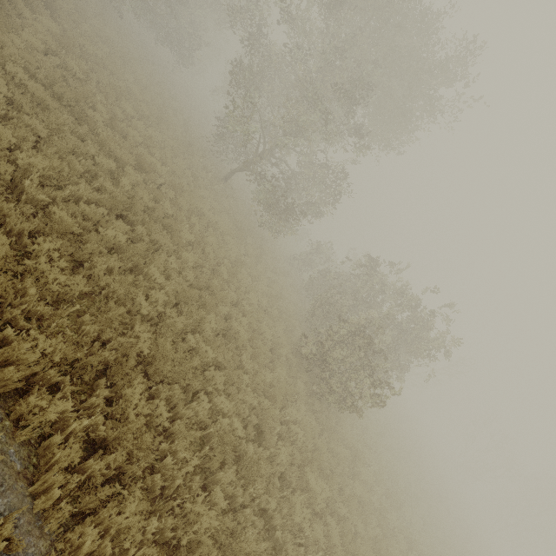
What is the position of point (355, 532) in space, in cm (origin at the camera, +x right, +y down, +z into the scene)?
(243, 796, 868)

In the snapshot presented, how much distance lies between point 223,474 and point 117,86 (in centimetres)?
1467

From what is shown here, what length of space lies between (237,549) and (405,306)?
13105 millimetres

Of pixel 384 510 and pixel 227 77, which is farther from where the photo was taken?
pixel 227 77

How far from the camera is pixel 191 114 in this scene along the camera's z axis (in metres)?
25.7

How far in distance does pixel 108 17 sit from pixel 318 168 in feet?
58.7

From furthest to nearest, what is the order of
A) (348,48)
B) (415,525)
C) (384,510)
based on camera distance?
1. (348,48)
2. (415,525)
3. (384,510)

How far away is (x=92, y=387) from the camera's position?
14.6 feet

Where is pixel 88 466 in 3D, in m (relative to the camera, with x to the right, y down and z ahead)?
(-2.47, 2.46, 3.62)

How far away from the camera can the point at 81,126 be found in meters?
7.80

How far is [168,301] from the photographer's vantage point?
7.24m

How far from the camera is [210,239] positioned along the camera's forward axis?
11.4 meters

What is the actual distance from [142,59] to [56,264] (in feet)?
85.9

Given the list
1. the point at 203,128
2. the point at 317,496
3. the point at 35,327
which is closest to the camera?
the point at 35,327

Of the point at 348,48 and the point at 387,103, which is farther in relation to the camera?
the point at 387,103

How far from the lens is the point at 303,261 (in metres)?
25.1

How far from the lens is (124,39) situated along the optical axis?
2062cm

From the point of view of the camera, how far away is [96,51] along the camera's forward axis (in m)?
12.9

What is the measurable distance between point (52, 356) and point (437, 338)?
53.5 feet

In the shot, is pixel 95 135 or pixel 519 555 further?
pixel 519 555

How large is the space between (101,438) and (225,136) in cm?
2262

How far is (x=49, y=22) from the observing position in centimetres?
992

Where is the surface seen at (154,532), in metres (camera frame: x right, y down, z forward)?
(-1.78, 3.67, 4.00)
